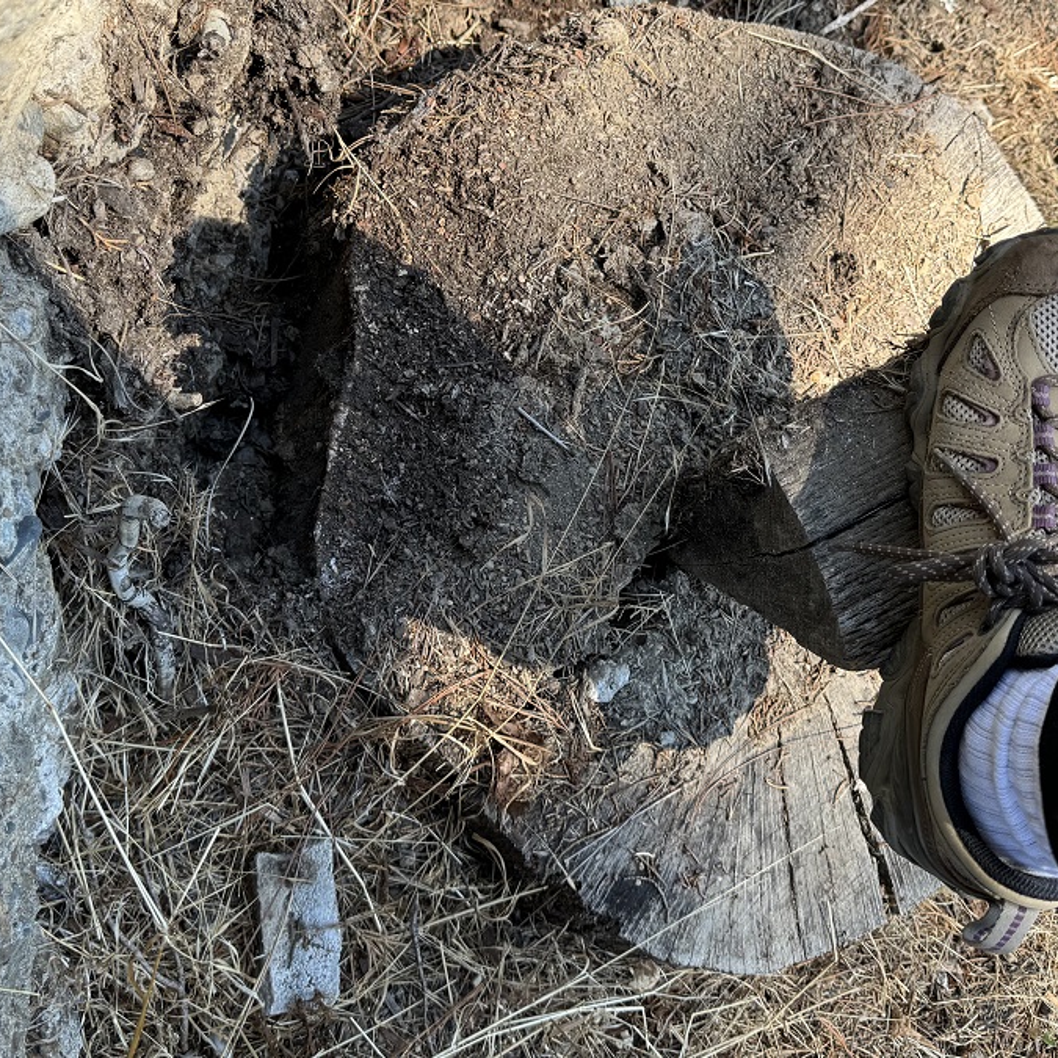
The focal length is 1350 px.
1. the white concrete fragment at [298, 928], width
That'd be about 1.4 inches.
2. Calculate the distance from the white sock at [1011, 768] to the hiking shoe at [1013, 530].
They're about 4.7 inches apart.
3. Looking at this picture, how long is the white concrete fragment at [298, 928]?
Maybe 2.7 inches.
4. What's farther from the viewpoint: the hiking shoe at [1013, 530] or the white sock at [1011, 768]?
the hiking shoe
